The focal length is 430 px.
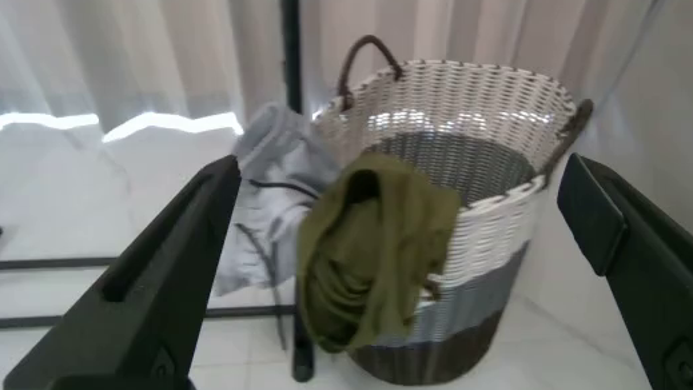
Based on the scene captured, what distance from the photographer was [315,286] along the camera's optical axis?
1.474 ft

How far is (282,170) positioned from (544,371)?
625mm

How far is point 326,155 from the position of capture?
1.642 ft

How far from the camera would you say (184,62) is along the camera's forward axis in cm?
127.0

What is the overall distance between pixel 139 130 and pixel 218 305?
28.74 inches

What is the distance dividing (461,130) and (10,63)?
1.30m

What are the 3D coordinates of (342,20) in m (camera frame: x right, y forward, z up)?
(-0.011, 1.225, 0.500)

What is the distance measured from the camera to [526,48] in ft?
4.25

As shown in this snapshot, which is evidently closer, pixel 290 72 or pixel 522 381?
pixel 290 72

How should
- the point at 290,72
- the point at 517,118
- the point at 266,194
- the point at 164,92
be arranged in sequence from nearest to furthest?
the point at 266,194 < the point at 290,72 < the point at 517,118 < the point at 164,92

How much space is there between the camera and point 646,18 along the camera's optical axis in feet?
3.79

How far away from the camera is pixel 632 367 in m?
0.77

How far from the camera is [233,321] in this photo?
0.84 metres

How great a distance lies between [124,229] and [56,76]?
1.954ft

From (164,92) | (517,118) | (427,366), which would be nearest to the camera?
(427,366)

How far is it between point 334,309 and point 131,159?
3.272 feet

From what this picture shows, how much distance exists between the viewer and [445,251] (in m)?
0.41

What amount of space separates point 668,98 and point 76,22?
4.924ft

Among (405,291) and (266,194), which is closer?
(405,291)

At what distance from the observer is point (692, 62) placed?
36.05 inches

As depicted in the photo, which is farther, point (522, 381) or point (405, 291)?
point (522, 381)

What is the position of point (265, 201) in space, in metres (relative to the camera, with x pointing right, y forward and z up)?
(-0.086, 0.463, -0.006)

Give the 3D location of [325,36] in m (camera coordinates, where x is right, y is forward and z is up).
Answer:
(-0.062, 1.249, 0.462)
